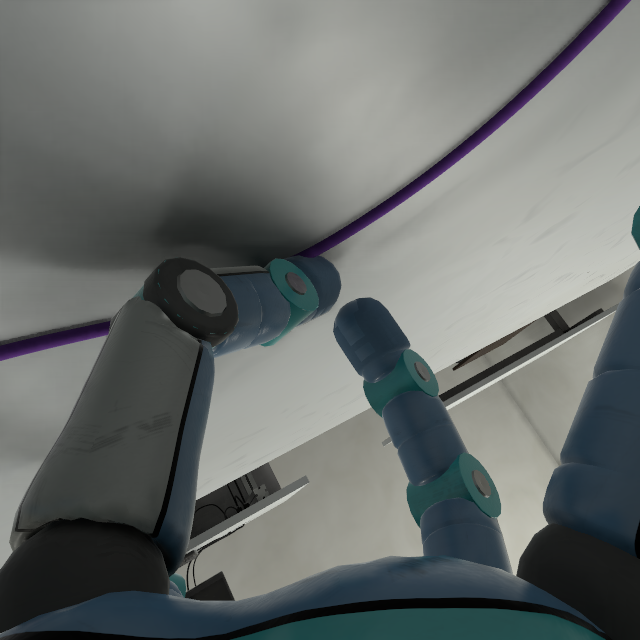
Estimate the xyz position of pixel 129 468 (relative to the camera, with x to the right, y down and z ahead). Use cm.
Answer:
(-1.9, 1.5, 5.0)

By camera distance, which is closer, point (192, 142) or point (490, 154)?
point (192, 142)

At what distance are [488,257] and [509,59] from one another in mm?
128

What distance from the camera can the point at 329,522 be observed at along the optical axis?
3.07 metres

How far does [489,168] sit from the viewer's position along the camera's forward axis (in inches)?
5.06

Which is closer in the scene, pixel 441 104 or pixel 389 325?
pixel 441 104

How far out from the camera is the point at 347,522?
3.09 meters

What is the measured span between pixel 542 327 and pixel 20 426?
11.092ft

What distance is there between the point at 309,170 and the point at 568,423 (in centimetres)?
366.0

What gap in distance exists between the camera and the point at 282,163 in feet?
0.27

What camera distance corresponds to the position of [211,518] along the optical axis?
2.03 metres

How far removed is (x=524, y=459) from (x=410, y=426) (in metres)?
3.79

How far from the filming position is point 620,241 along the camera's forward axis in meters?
0.37

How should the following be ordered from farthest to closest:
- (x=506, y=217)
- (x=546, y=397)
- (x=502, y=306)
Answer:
(x=546, y=397) > (x=502, y=306) > (x=506, y=217)

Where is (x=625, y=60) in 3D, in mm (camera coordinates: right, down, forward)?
(71, -60, 114)

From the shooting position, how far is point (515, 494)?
336.8 centimetres

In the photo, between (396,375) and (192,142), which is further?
(396,375)

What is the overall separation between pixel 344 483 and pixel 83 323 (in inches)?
128.97

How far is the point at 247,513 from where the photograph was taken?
4.976 ft

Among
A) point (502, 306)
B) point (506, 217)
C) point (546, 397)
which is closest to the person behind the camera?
point (506, 217)

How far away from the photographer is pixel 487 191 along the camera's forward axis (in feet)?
0.47

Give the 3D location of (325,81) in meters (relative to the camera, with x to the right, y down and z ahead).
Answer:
(0.001, -0.035, 0.071)

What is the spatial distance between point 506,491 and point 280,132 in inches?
146.76
